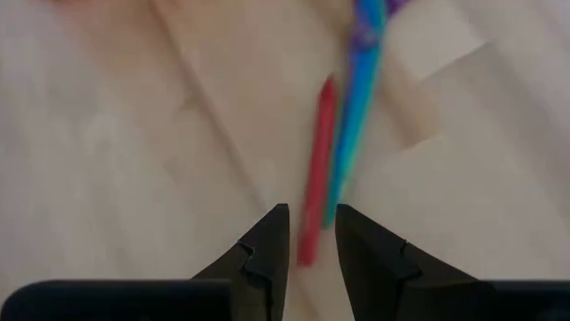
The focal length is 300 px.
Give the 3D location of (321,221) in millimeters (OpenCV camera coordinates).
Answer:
(16, 27, 132)

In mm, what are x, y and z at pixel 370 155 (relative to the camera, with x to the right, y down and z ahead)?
(39, -2, 139)

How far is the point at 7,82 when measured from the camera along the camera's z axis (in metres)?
0.164

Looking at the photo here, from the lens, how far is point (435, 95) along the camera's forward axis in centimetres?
14.3

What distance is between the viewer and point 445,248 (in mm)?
128

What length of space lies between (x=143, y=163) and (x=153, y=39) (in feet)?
0.221

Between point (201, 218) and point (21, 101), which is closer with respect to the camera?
point (201, 218)

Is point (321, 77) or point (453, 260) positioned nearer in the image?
point (453, 260)

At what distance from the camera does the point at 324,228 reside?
0.432 ft

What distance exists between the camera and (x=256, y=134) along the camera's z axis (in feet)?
0.479

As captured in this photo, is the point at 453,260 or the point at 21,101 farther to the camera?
the point at 21,101

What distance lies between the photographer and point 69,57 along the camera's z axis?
16.4cm

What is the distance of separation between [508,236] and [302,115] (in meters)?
0.104

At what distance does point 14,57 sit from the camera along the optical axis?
0.549 feet

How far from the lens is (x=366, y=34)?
0.145m

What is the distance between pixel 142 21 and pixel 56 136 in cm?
7.5

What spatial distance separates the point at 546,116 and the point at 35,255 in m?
0.247

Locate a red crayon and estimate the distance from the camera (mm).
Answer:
(314,169), 137 mm
